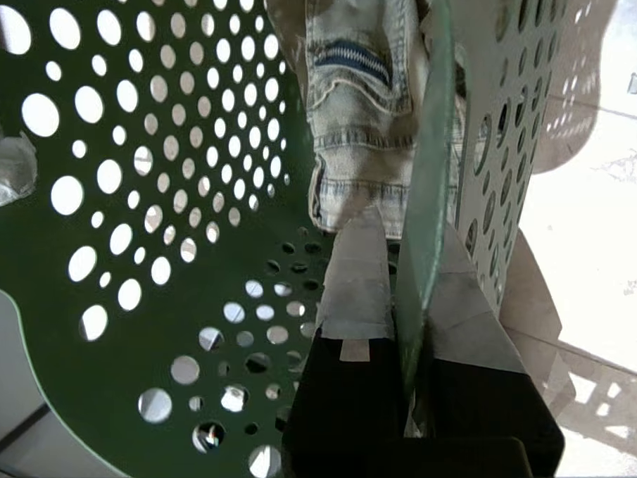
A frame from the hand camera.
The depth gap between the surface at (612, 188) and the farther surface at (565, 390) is 16.1 centimetres.
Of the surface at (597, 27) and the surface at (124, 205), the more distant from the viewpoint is the surface at (597, 27).
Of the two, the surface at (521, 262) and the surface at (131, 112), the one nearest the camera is the surface at (131, 112).
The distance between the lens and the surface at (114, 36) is 22.7 centimetres.
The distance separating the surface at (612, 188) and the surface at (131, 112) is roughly 51.9 centimetres.
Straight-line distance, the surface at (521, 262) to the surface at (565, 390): 23.6 centimetres.
